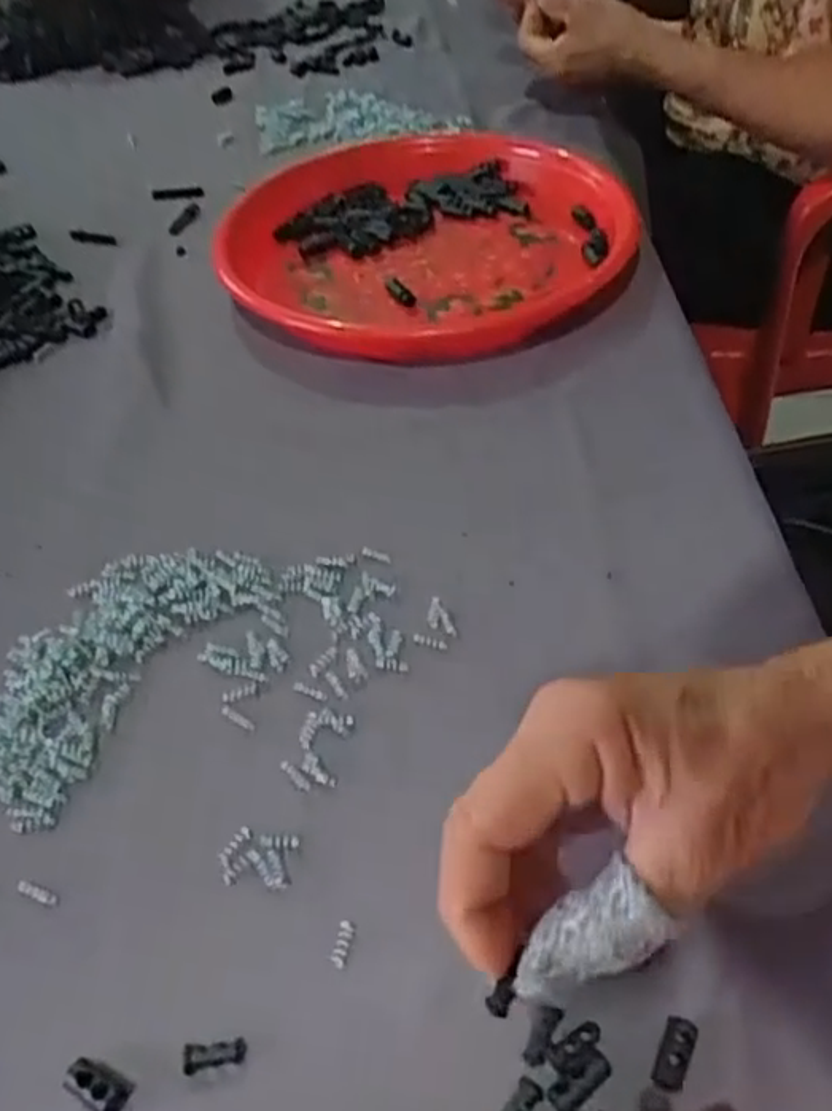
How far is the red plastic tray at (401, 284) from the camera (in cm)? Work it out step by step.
Edges: (211, 263), (641, 225)
Actual span ≈ 26.6 cm
Span in pixels = √((641 - 211)² + (263 - 225)²) = 432 px
Focal length ≈ 990 px
Distance = focal length · actual span / span in pixels = 990 · 26.6 / 432 = 61.0 cm
